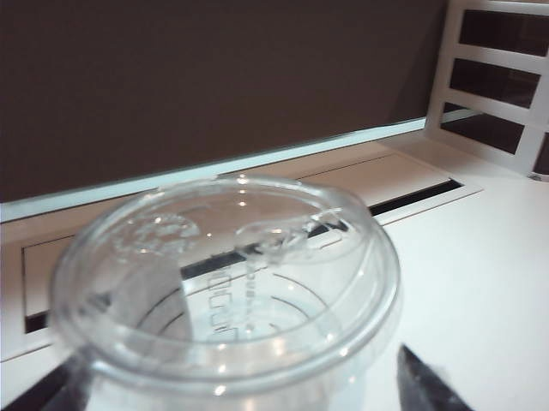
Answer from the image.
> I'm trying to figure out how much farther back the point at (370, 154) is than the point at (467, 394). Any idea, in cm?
Estimated 26.6 cm.
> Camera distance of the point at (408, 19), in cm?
Its depth is about 41.4 cm.
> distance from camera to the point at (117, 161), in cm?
It's 32.8 cm away.
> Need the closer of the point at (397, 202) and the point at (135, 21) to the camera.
The point at (135, 21) is nearer the lens.
